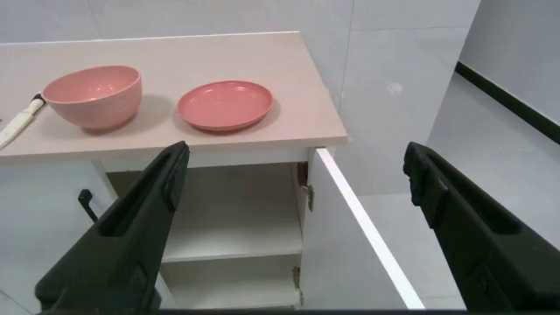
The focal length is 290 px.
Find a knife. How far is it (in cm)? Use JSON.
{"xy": [22, 119], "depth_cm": 50.6}
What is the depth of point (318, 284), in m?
0.583
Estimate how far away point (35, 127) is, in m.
0.501
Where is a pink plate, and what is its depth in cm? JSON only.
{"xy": [226, 105], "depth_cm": 53.8}
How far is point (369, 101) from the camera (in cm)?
110.6
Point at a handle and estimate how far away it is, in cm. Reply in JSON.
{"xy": [84, 197], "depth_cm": 50.3}
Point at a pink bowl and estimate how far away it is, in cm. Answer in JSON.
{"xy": [101, 108], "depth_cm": 42.9}
